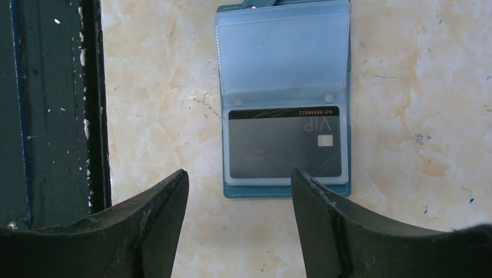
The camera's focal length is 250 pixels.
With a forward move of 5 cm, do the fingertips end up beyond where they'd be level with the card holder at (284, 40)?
No
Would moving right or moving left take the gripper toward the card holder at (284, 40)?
Right
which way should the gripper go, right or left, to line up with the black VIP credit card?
Right
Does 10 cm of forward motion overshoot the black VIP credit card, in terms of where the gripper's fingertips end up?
Yes
